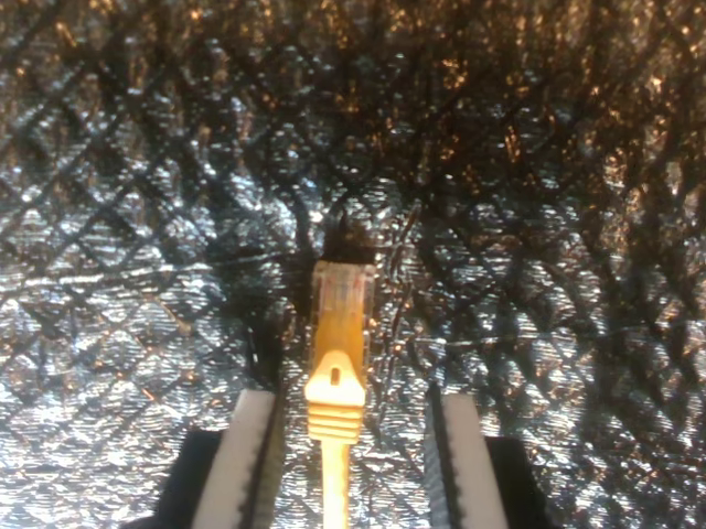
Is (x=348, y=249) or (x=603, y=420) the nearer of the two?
(x=348, y=249)

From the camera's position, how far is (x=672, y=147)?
0.122 metres

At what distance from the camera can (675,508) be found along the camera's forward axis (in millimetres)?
172

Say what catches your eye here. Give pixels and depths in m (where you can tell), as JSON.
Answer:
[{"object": "black mat", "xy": [132, 198], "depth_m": 0.117}, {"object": "cable", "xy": [334, 364]}]

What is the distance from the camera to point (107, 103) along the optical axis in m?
0.108

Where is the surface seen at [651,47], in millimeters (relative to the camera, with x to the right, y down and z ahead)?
(49, -36, 114)

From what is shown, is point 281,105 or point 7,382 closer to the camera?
point 281,105

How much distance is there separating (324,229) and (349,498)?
0.237 ft

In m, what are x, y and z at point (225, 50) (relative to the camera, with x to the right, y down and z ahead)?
(-0.021, -0.033, 0.106)

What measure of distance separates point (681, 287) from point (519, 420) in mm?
45

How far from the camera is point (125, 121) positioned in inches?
4.33

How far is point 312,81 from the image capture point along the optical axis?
4.33 inches

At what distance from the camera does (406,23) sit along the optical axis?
0.108m

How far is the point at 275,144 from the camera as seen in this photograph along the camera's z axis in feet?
0.376

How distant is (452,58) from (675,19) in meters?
0.038

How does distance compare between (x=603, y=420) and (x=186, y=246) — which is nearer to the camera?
(x=186, y=246)

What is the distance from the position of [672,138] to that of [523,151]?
27mm

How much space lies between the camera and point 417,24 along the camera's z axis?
10.8 cm
